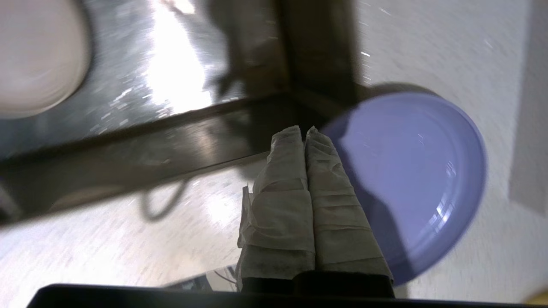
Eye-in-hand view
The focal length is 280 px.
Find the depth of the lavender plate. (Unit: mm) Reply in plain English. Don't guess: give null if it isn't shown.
About 271 mm.
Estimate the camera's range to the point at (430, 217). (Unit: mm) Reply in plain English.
Estimated at 280 mm.
